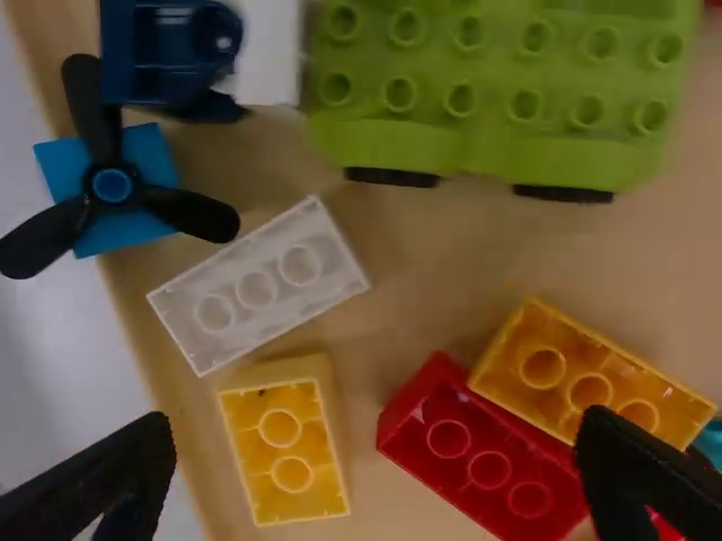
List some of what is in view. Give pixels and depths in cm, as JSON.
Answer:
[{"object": "red block", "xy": [486, 458], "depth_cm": 13.8}, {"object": "white block", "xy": [260, 286], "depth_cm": 14.6}, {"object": "yellow block", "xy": [280, 438], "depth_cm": 14.3}, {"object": "orange-yellow block", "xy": [593, 377], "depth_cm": 13.3}]

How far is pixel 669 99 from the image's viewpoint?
0.115m

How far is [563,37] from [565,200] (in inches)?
1.67

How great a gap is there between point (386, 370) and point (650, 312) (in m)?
0.092

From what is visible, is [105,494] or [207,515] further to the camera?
[207,515]

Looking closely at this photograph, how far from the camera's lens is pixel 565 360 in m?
0.133

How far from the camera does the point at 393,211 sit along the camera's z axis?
0.483 feet

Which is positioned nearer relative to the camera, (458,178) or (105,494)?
(105,494)

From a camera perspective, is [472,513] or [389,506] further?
[389,506]

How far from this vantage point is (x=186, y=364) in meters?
0.162

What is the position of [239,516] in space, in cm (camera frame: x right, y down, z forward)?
(-5.2, 9.6, 17.3)

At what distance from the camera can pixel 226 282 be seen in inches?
5.80

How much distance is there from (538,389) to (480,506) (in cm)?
4.2

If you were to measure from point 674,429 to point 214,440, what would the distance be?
0.511ft

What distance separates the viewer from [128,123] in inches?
5.75

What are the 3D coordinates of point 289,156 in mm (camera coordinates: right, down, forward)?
(-27, -39, 146)

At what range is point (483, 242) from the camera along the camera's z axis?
5.80 inches

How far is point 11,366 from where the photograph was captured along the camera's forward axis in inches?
6.55
